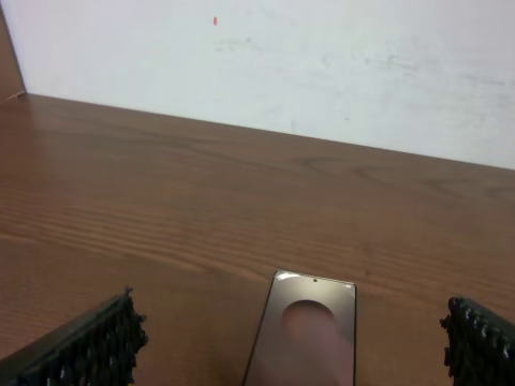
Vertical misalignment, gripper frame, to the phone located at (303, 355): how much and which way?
down by 155 millimetres

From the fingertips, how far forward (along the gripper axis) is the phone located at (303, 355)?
approx. 112 millimetres

